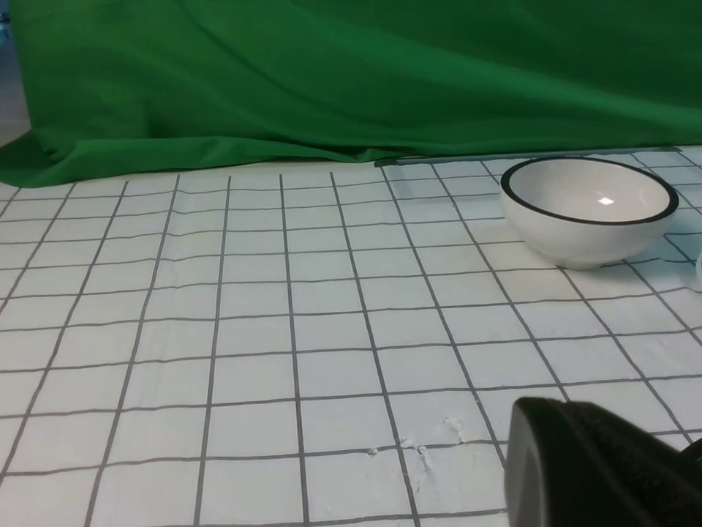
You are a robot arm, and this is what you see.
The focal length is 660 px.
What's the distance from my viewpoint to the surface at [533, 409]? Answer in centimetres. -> 10.9 centimetres
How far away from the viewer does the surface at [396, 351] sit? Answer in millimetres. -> 390 millimetres
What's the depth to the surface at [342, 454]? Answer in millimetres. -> 320 millimetres
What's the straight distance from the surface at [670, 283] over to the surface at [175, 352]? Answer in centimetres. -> 32.5 centimetres
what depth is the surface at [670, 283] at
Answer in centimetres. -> 45.4 centimetres
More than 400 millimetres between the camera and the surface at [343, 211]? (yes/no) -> yes
